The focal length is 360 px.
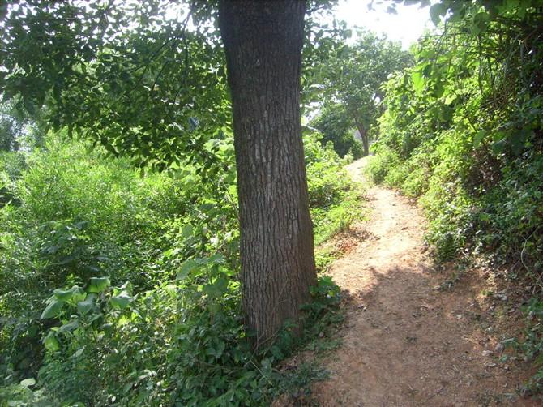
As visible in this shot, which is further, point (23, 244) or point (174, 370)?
point (23, 244)

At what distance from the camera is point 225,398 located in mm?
2766

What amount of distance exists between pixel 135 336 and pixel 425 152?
20.5 feet

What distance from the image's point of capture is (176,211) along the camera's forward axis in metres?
8.36

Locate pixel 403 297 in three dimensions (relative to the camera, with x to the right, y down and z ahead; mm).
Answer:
(1363, 977, 3762)

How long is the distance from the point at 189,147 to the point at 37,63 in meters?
1.63

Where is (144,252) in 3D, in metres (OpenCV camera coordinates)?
(-2.24, 0.87, 6.41)

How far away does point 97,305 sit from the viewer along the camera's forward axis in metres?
3.57

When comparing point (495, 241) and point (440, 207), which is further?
point (440, 207)

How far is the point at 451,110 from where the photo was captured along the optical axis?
514 centimetres

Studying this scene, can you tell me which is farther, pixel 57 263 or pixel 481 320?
pixel 57 263

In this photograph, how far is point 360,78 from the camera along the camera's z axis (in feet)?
78.0

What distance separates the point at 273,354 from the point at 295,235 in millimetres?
1048

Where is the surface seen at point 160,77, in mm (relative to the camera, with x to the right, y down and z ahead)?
(-1272, -1449, 4180)

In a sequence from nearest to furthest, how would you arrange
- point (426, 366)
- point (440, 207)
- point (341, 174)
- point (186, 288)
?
point (426, 366) → point (186, 288) → point (440, 207) → point (341, 174)

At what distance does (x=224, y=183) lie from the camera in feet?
15.1

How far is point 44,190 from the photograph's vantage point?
6.95 meters

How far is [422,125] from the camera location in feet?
26.4

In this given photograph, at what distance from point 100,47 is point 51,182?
456 centimetres

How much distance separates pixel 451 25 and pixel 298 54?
2656 mm

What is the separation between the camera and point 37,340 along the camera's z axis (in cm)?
504

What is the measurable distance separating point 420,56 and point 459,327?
2.92 metres

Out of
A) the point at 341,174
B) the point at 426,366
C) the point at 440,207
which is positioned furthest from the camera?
the point at 341,174
